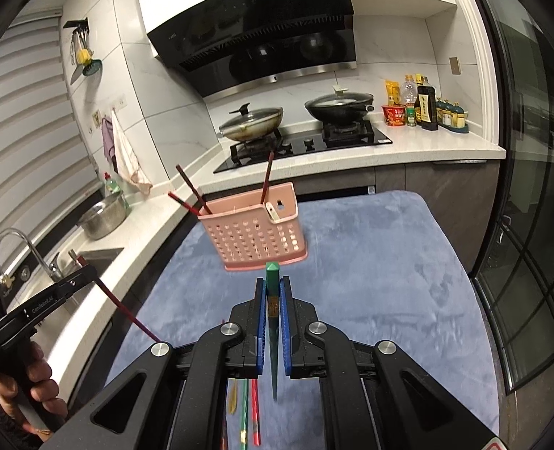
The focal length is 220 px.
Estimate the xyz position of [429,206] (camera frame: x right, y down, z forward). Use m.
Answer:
(0.617, -0.080, 0.755)

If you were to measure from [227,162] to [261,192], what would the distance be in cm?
66.2

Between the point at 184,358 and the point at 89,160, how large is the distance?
4.304 feet

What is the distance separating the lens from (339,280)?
38.5cm

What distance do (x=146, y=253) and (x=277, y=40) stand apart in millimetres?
1065

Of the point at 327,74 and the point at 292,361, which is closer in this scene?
the point at 292,361

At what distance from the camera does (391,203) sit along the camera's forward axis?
0.525 m

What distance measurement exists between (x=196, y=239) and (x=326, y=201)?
0.391 meters

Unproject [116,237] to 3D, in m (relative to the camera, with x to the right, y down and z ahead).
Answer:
(-0.606, 0.044, 0.691)

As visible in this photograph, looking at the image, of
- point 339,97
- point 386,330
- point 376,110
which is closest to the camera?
point 386,330

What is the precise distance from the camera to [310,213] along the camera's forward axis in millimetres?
587

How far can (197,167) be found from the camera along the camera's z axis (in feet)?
3.534

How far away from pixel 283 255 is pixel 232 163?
2.176 feet

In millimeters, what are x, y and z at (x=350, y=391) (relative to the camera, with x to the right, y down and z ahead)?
(19, 42, 43)

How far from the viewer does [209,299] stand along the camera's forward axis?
429 mm

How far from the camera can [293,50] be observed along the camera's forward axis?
0.857 metres

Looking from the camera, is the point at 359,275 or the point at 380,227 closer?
the point at 359,275

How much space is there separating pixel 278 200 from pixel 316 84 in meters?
0.978

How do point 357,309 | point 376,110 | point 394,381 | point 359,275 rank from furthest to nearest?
1. point 376,110
2. point 359,275
3. point 357,309
4. point 394,381

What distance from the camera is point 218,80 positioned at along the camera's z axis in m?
1.016

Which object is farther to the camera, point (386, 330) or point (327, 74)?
point (327, 74)

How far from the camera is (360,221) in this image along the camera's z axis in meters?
0.503

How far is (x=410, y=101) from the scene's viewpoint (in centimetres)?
92.3
